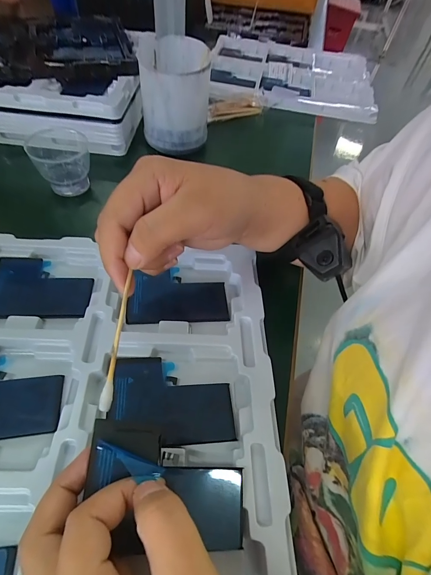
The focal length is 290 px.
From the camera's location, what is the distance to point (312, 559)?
19.0 cm

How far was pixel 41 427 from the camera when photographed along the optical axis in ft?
0.59

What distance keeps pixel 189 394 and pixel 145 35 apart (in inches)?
22.64

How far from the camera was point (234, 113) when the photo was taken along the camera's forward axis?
503mm

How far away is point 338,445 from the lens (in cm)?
18.4

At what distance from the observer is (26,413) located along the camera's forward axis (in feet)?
0.61

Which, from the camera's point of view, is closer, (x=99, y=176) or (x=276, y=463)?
(x=276, y=463)

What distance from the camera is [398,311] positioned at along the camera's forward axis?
165mm

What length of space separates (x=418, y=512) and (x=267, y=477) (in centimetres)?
7.8

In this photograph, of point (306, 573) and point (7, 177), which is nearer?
point (306, 573)

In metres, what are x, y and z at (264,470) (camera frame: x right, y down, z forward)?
(0.031, 0.118, 0.174)

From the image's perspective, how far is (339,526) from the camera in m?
0.17

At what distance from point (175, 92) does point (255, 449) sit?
383 mm

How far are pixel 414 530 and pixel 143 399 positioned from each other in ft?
0.54

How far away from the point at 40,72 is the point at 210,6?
0.56 metres

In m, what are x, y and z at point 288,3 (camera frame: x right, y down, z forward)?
(0.215, -0.849, 0.994)

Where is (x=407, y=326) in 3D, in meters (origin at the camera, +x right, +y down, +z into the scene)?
(0.100, 0.022, 0.155)

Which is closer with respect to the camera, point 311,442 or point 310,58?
point 311,442

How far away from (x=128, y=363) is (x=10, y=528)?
119 mm

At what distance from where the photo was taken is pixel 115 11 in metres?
0.64

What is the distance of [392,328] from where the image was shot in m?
0.16

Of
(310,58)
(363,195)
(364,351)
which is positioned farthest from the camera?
(310,58)

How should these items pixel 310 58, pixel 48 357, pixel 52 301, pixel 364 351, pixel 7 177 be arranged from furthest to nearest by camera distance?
pixel 310 58, pixel 7 177, pixel 52 301, pixel 48 357, pixel 364 351
